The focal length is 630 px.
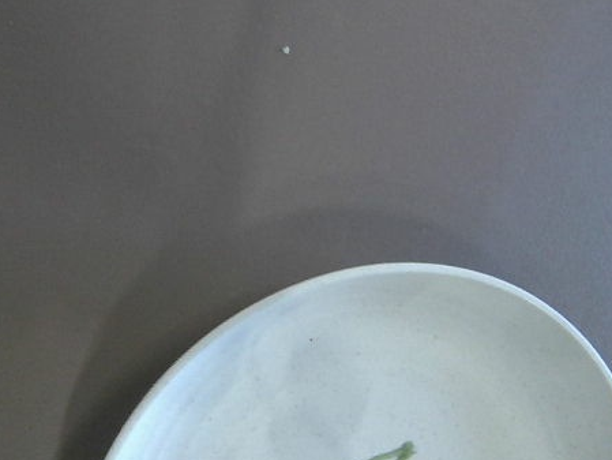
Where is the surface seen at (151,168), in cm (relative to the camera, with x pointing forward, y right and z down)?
(21.0, -5.1, -2.1)

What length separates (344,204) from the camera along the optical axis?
229 mm

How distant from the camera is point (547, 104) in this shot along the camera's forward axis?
250 millimetres

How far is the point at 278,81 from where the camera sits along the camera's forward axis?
0.219 m

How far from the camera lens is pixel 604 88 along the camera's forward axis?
0.256 m

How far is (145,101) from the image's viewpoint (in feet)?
0.681

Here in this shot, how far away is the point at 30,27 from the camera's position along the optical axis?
19.7 cm

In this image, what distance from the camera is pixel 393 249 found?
235 mm

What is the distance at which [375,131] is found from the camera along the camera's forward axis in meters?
0.231

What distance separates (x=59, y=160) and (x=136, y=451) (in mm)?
96

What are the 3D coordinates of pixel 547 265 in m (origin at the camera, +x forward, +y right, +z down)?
(0.255, 0.095, 0.014)

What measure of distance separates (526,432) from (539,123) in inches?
4.66

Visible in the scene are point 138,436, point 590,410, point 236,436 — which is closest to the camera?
point 138,436

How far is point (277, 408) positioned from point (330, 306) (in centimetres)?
4.1

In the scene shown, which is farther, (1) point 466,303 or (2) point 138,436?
(1) point 466,303

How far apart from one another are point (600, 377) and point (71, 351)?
0.613ft

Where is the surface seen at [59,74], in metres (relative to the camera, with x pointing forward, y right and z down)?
(0.200, -0.079, -0.050)

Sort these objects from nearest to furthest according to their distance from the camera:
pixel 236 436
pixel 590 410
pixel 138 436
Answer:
pixel 138 436 → pixel 236 436 → pixel 590 410

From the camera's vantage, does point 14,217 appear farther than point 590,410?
No

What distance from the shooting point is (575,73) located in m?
0.252

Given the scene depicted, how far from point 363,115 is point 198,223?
2.77 inches

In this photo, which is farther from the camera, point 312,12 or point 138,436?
point 312,12

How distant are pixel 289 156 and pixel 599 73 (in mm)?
130
